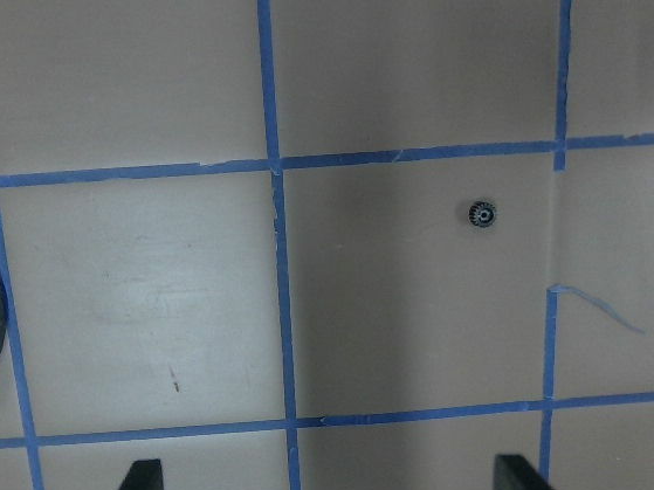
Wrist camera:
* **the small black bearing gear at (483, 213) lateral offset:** right by 15 cm
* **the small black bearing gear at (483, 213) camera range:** 43 cm
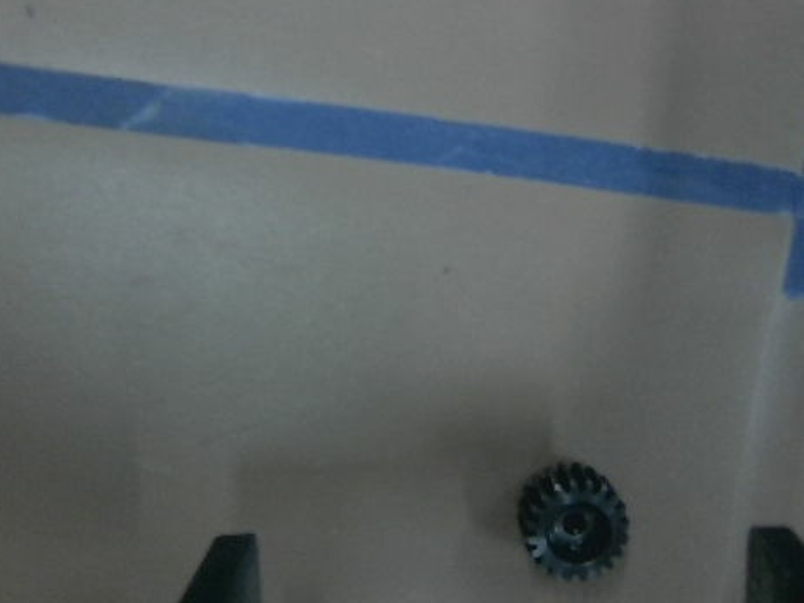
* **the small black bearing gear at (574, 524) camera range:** 16 cm
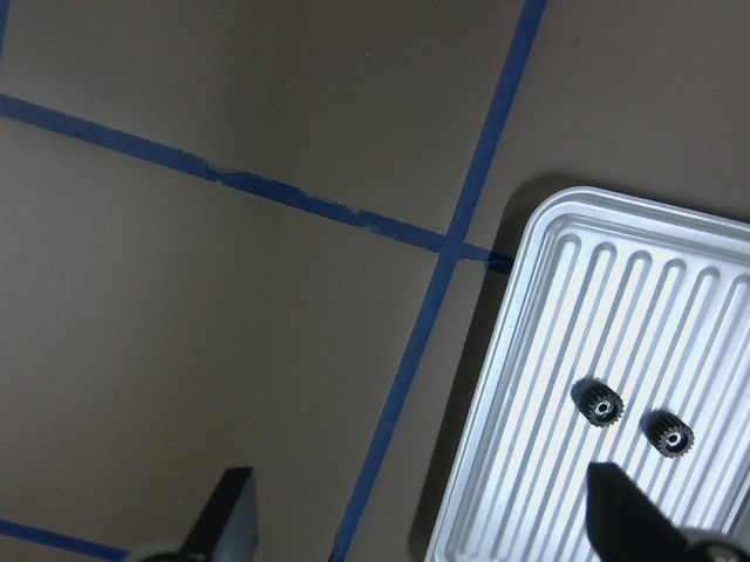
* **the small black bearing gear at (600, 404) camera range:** 30 cm
